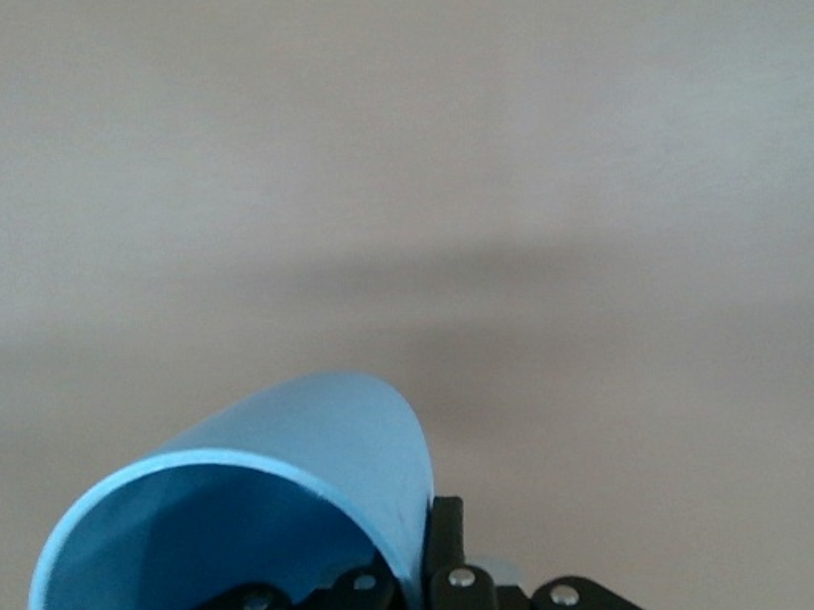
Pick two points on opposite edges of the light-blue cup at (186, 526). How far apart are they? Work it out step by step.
Real size ≈ 7.2 cm
Edge pixels: (55, 525), (425, 529)
Size in pixels = √((425 - 55)² + (529 - 525)²) = 370 px
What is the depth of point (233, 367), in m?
0.47
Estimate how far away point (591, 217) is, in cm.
39.3
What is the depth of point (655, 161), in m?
0.38
